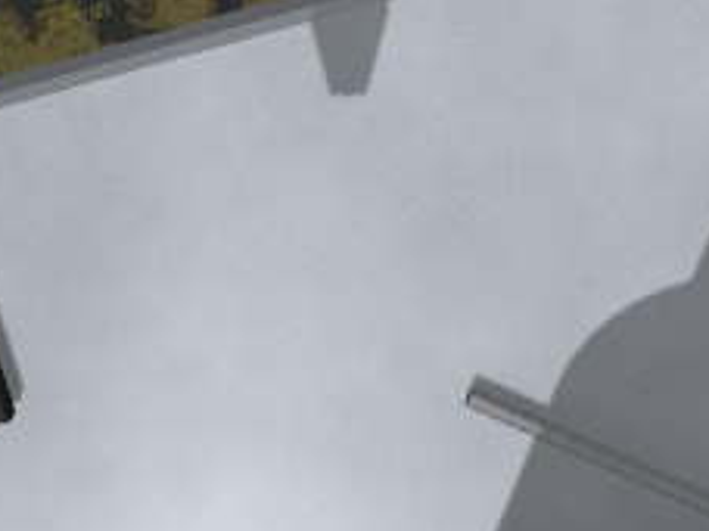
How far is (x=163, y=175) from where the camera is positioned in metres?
0.229

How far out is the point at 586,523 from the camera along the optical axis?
0.243 meters

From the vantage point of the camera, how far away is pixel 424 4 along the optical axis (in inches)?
8.59

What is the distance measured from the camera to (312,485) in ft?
0.802

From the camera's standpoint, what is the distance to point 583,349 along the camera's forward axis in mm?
233
